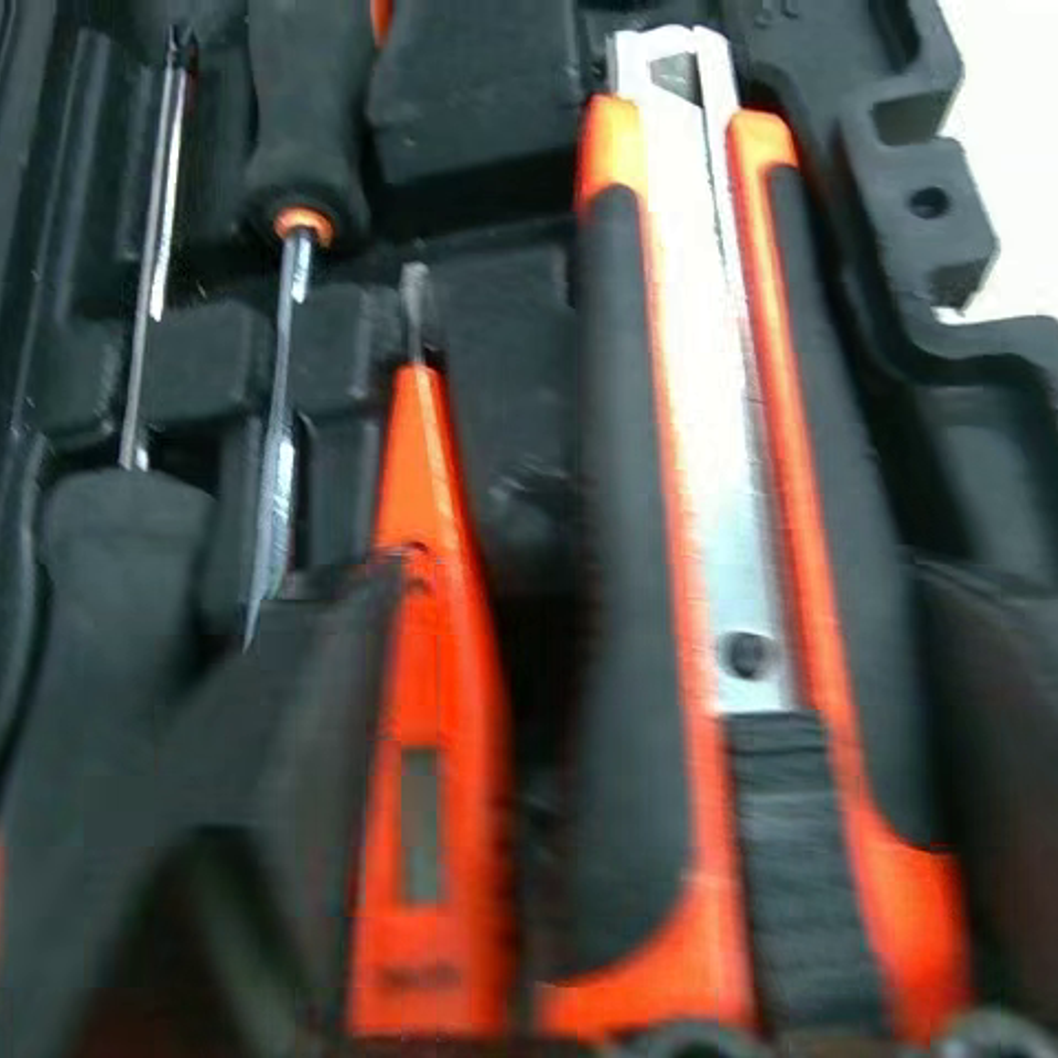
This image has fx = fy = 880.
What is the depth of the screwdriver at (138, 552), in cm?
12.1
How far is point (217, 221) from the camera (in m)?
0.145
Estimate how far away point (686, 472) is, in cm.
10.1
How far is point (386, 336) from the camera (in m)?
0.122
